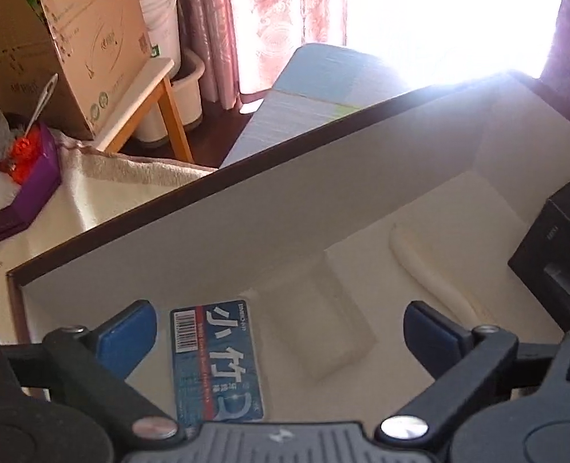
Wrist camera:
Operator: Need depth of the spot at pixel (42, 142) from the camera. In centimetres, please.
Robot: That's 74.4 centimetres.
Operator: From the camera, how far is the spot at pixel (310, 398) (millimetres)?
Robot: 250 millimetres.
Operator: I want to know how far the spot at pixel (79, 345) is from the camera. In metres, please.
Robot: The depth is 0.089 metres.
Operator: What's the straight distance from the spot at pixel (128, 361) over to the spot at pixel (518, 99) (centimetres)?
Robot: I'd say 29.5 centimetres.
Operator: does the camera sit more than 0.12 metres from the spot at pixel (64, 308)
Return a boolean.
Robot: True
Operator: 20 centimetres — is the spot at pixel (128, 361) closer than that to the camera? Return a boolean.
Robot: True
